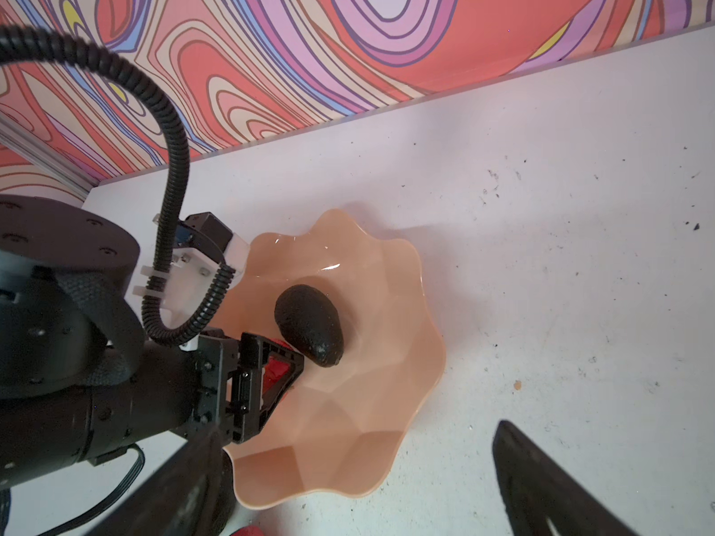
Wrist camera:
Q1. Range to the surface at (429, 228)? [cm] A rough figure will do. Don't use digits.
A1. Thirty-six centimetres

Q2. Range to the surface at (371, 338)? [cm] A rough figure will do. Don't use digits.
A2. Thirty-one centimetres

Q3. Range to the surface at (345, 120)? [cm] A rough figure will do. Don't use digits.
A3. Fifty centimetres

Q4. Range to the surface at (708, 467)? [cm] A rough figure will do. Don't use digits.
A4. Twenty-one centimetres

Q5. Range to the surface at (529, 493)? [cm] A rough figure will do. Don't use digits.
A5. Eight centimetres

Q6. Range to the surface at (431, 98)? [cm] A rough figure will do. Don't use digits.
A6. Forty-seven centimetres

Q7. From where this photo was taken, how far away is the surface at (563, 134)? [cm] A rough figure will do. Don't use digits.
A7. Thirty-six centimetres

